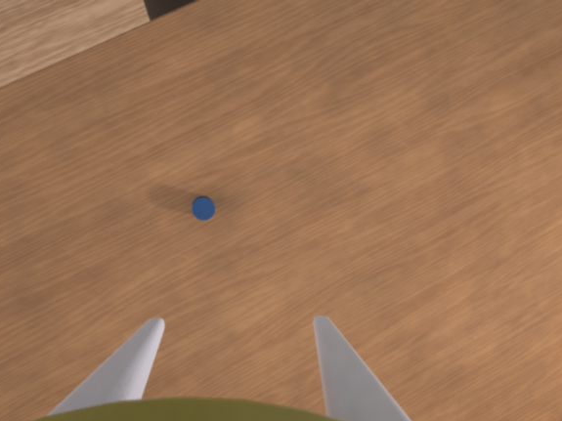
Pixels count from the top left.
The forward distance from the fingertips along the approach axis to the cylinder is 235 mm.
The forward distance from the fingertips along the approach axis to the spot at column 262, row 376 is 215 mm.
The forward distance from the fingertips along the approach axis to the spot at column 481, row 21 is 359 mm.
The forward distance from the fingertips along the approach axis to the spot at column 52, row 400 is 176 mm.
The left-right offset of the spot at column 481, row 21 with respect to the end effector is 226 mm to the right.
To reach the cylinder, the hand has to go left.
The lateral offset of the spot at column 52, row 400 from the gripper fingertips is 207 mm to the left.
